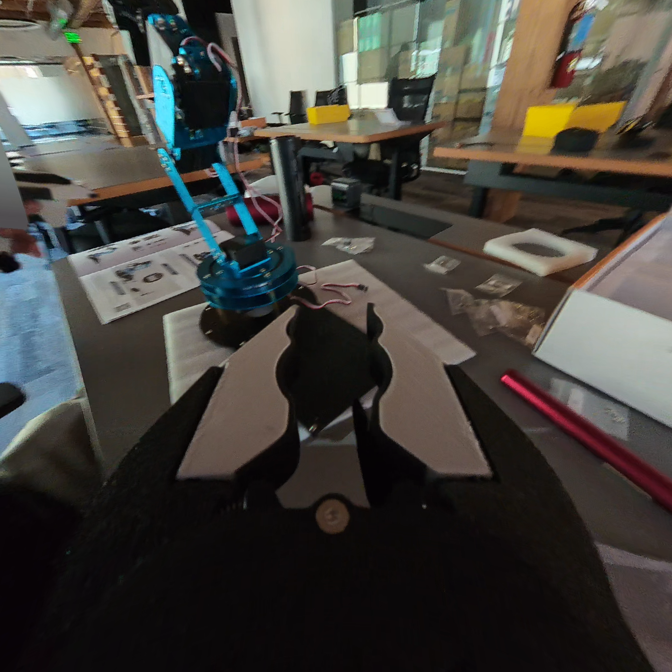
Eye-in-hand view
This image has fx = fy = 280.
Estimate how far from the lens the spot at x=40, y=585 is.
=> It's 23.8 cm away.
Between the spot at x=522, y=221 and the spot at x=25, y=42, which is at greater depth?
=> I'd go with the spot at x=25, y=42.
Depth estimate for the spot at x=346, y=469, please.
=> Roughly 23.0 cm.
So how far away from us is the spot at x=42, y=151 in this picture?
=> Somewhere near 329.6 cm.
